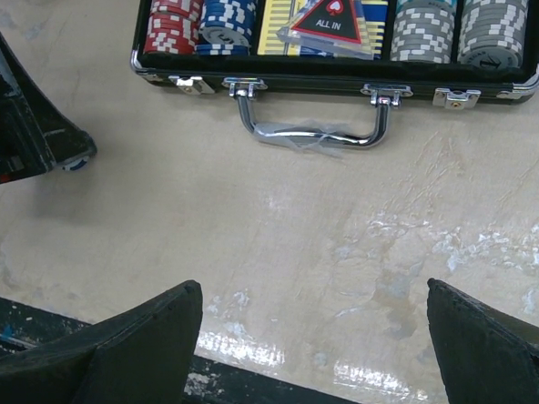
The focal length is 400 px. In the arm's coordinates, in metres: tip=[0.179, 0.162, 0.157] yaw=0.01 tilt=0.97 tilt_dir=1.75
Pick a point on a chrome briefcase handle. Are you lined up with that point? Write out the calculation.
Chrome briefcase handle: at (271, 132)
Going straight down, the gripper lands at: (362, 286)
Offset right in the picture ~ -0.066 m
Offset up in the picture ~ 0.117 m
Picture right, in the arm's axes = (cos(yaw), sin(yaw)) = (cos(0.01), sin(0.01)) = (1.000, 0.010)
Picture up, in the arm's axes = (-sin(yaw), cos(yaw)) = (-0.010, 1.000)
Move = offset right * picture right + offset up * picture up = -0.066 * (1.000, 0.010) + 0.117 * (-0.010, 1.000) = (-0.067, 0.116) m
Goal = tip + move = (0.179, 0.162) + (-0.067, 0.116) = (0.112, 0.278) m
Distance to move = sqrt((-0.067)**2 + 0.116**2) = 0.134 m
Lined up (within 0.02 m)? 0.134 >= 0.02, so no
